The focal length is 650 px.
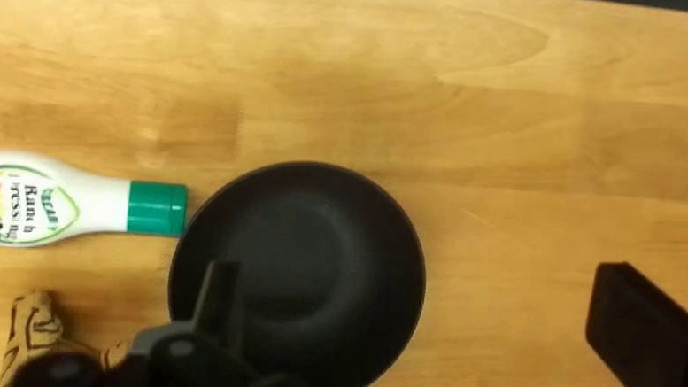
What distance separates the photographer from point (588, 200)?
0.530 m

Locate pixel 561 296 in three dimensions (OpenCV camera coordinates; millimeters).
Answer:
(175, 84, 540)

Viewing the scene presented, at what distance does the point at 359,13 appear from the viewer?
1.521 ft

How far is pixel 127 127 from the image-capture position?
1.431 ft

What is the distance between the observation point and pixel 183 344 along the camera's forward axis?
11.2cm

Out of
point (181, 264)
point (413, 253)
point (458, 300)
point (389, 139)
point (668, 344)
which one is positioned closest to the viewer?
point (668, 344)

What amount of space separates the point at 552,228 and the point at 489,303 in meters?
0.077

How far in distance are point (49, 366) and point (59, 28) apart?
37.1 cm

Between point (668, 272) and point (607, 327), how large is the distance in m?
0.454

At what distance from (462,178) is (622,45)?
0.516 feet

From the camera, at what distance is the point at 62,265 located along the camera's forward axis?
439mm

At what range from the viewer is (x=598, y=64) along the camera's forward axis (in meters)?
0.513

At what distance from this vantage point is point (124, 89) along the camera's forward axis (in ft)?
1.419

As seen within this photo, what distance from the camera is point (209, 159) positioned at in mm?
453

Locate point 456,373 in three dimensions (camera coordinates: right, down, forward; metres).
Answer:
(0.090, 0.146, 0.529)

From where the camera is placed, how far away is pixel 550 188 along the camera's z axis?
1.707 feet

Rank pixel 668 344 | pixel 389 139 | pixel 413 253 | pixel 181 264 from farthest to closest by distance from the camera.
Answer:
pixel 389 139 > pixel 413 253 > pixel 181 264 > pixel 668 344

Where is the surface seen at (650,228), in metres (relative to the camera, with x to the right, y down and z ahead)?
(0.246, 0.029, 0.548)

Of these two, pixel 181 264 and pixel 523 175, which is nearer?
pixel 181 264

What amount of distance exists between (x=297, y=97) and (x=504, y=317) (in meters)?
0.242

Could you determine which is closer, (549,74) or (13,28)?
(13,28)

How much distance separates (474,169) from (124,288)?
274 mm

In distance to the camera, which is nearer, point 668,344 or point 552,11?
point 668,344
